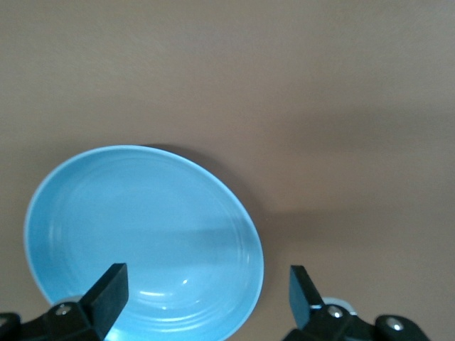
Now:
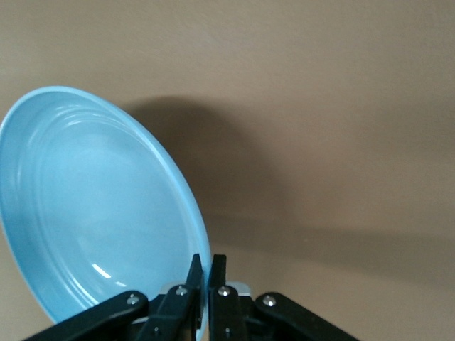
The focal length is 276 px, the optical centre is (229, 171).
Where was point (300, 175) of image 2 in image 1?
[254, 162]
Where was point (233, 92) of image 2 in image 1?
[188, 95]
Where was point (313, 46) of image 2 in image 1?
[253, 52]
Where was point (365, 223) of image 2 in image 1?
[311, 194]
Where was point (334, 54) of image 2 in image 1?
[270, 58]
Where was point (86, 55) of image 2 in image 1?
[25, 68]
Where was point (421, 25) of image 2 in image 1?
[328, 36]
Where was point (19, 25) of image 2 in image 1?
out of view
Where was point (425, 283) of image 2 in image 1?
[361, 236]
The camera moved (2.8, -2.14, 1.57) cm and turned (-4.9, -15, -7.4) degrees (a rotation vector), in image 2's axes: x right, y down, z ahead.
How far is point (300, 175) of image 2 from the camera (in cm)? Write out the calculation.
Match in image 1: (254, 162)
Lens distortion: small
Corrected for the turn = (254, 162) rotated by (4.9, 15, 7.4) degrees = (333, 145)
Parallax in x = 333 - 300 = 33 px
Pixels from centre = 333 - 229 = 104 px
Depth = (focal length * move right - pixels from centre * move ahead) / parallax = (276 * 2.8 - 104 * 1.57) / 33 = (772.8 - 163.28) / 33 = 609.52 / 33 = 18.5 cm
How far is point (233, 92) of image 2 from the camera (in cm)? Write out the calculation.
Match in image 1: (188, 95)
Lens distortion: small
Corrected for the turn = (188, 95) rotated by (4.9, 15, 7.4) degrees = (272, 69)
Parallax in x = 272 - 233 = 39 px
Pixels from centre = 272 - 229 = 43 px
Depth = (focal length * move right - pixels from centre * move ahead) / parallax = (276 * 2.8 - 43 * 1.57) / 39 = (772.8 - 67.51) / 39 = 705.29 / 39 = 18.1 cm
